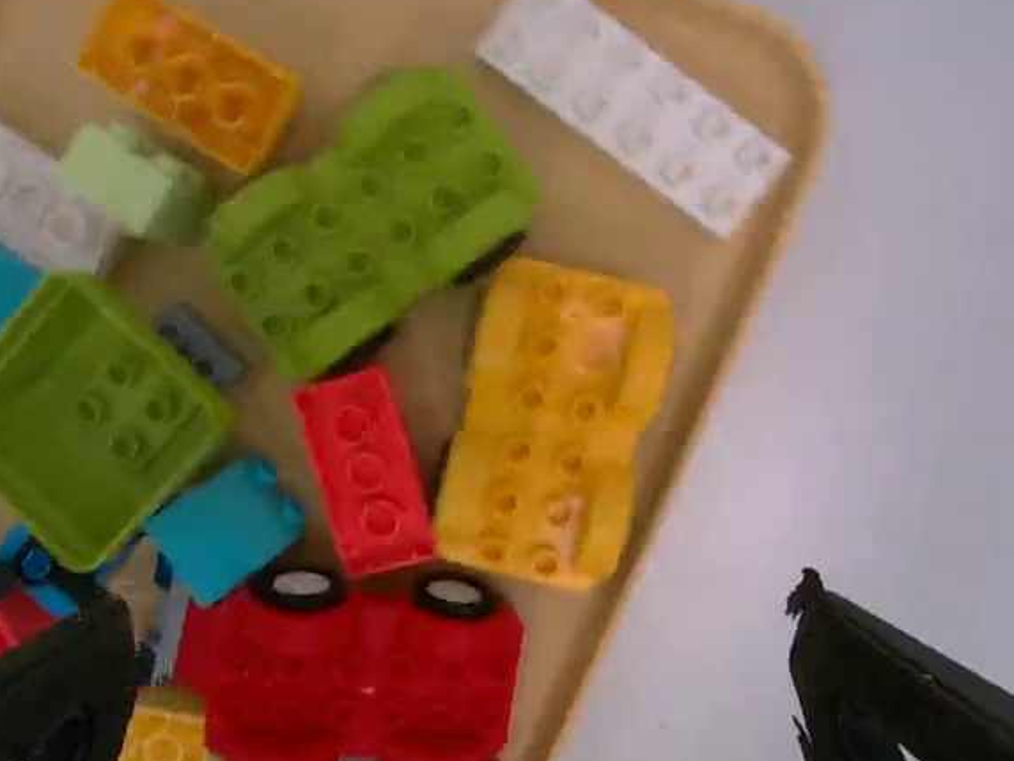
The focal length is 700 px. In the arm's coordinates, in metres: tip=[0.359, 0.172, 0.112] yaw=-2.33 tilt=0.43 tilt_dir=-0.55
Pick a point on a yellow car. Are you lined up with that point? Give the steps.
Yellow car: at (552, 421)
Going straight down, the gripper lands at: (500, 481)
Gap right in the picture ≈ 0.015 m
Gap up in the picture ≈ 0.018 m
Picture right, in the arm's axes = (cos(yaw), sin(yaw)) = (cos(-2.33), sin(-2.33)) = (-0.688, -0.725)
Picture up, in the arm's axes = (-sin(yaw), cos(yaw)) = (0.725, -0.688)
Move = gap right × picture right + gap up × picture up = 0.015 × (-0.688, -0.725) + 0.018 × (0.725, -0.688) = (0.003, -0.023) m
New position = tip + move = (0.359, 0.172) + (0.003, -0.023) = (0.362, 0.149) m
Distance to move = √(0.003² + (-0.023)²) = 0.023 m
Lined up (within 0.02 m)? 0.023 ≥ 0.02, so no
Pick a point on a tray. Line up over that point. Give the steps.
Tray: at (412, 4)
Going straight down, the gripper lands at: (500, 481)
Gap right in the picture ≈ -0.028 m
Gap up in the picture ≈ 0.150 m
Picture right, in the arm's axes = (cos(yaw), sin(yaw)) = (cos(-2.33), sin(-2.33)) = (-0.688, -0.725)
Picture up, in the arm's axes = (-sin(yaw), cos(yaw)) = (0.725, -0.688)
Move = gap right × picture right + gap up × picture up = -0.028 × (-0.688, -0.725) + 0.150 × (0.725, -0.688) = (0.128, -0.083) m
New position = tip + move = (0.359, 0.172) + (0.128, -0.083) = (0.487, 0.089) m
Distance to move = √(0.128² + (-0.083)²) = 0.153 m
Lined up already (within 0.02 m)? 0.153 ≥ 0.02, so no
